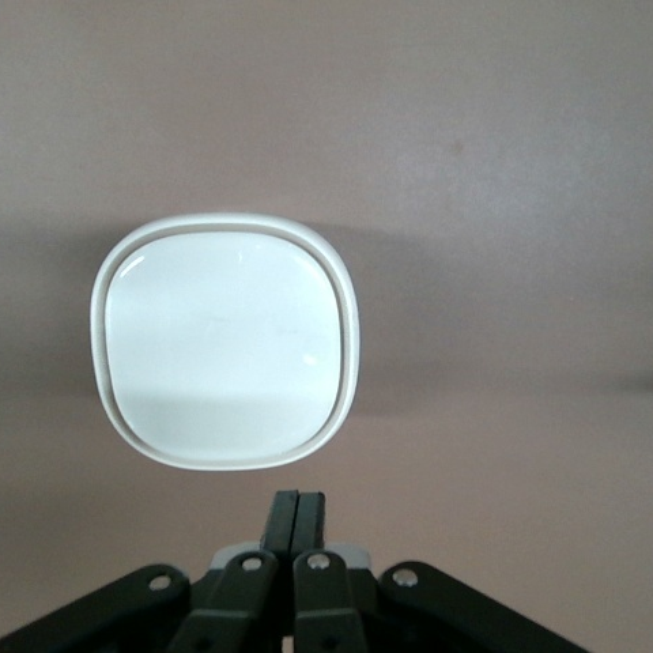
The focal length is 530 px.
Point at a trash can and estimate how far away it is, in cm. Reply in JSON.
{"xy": [226, 340], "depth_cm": 25.9}
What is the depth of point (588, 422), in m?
0.43
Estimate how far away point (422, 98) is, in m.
0.36
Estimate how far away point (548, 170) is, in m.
0.38
